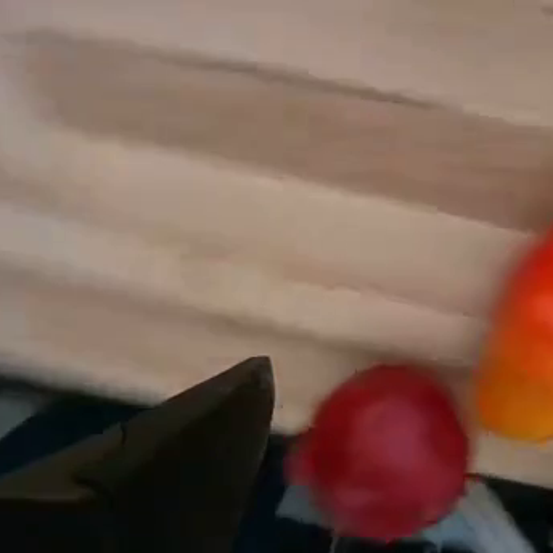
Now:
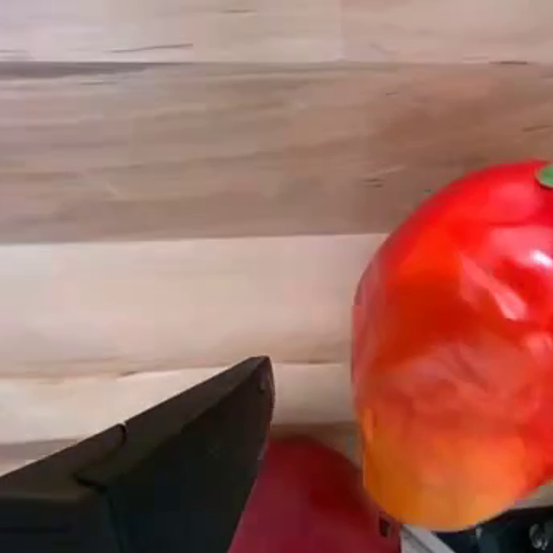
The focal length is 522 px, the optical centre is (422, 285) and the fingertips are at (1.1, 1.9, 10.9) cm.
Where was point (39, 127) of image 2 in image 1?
[369, 124]
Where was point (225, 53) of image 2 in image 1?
[480, 110]
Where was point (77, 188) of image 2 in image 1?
[373, 162]
